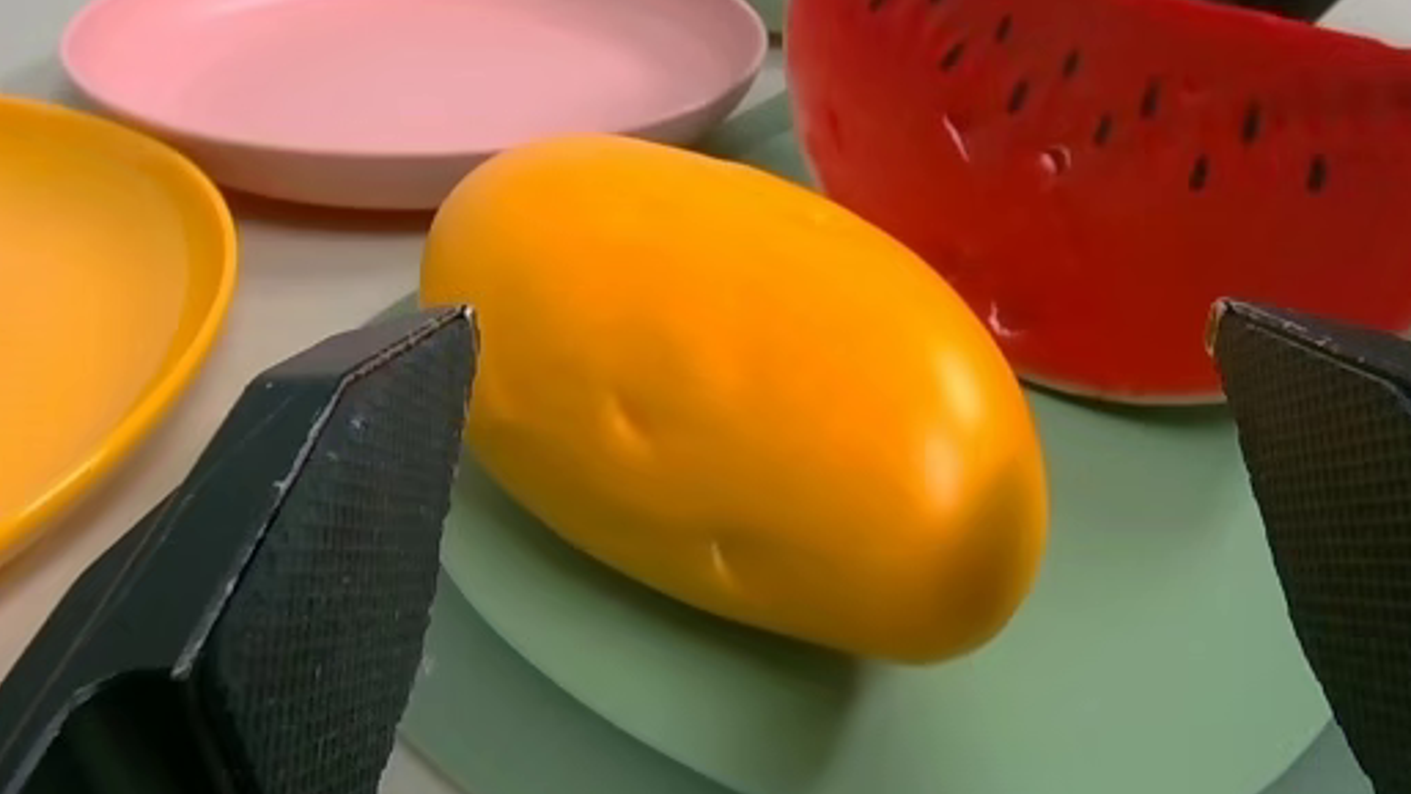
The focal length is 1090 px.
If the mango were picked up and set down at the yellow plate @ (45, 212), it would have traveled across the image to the left.
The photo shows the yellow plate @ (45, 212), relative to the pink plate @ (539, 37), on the left.
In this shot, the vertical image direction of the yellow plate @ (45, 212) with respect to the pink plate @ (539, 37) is down.
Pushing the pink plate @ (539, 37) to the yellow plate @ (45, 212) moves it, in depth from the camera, closer
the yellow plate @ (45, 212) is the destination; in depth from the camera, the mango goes farther
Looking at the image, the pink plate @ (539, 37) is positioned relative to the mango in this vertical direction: up.
